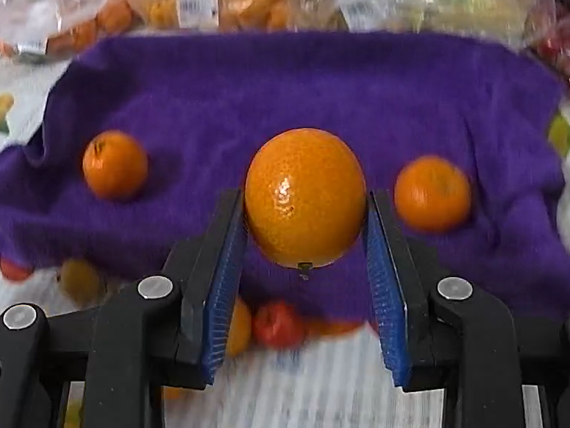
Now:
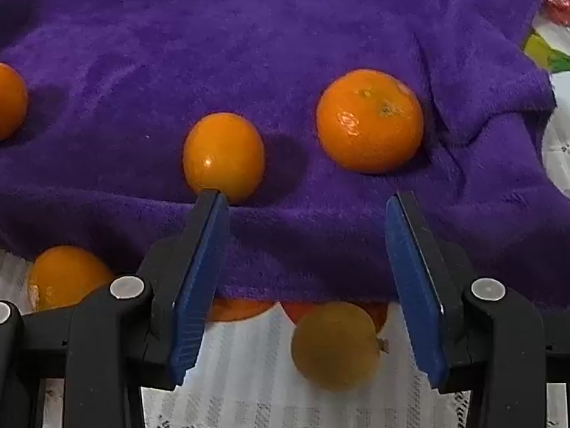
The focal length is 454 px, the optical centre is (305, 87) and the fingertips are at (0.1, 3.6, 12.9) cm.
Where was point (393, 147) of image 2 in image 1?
[449, 214]
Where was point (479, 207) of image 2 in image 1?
[507, 259]
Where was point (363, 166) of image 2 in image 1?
[428, 227]
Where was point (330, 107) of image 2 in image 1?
[405, 185]
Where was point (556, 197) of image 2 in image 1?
[562, 249]
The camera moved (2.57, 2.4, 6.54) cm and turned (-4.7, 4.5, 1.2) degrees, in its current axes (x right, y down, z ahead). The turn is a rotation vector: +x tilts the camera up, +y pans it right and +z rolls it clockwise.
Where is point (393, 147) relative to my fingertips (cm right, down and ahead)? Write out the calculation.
In image 1: (449, 214)
Lens distortion: too large to triangulate
Estimated depth ≈ 16.4 cm
Right of the camera = (x − centre x) × depth ÷ focal length = (393 − 305) × 16.4 ÷ 454 = 3.2 cm
Down from the camera = (y − centre y) × depth ÷ focal length = (147 − 87) × 16.4 ÷ 454 = 2.2 cm
Offset = (right, down, depth) − fingertips = (3.2, 2.2, 16.4) − (0.1, 3.6, 12.9) = (3.1, -1.4, 3.5) cm
Would the fingertips close on that exact spot? no
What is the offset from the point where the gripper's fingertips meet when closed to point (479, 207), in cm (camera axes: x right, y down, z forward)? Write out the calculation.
In image 1: (507, 259)
Lens distortion: too large to triangulate
Estimated depth ≈ 12.5 cm
Right of the camera ≈ 5.2 cm
Down from the camera ≈ 3.6 cm
Offset = (right, down, depth) − fingertips = (5.2, 3.6, 12.5) − (0.1, 3.6, 12.9) = (5.1, 0.0, -0.4) cm
Would the fingertips close on that exact spot? no
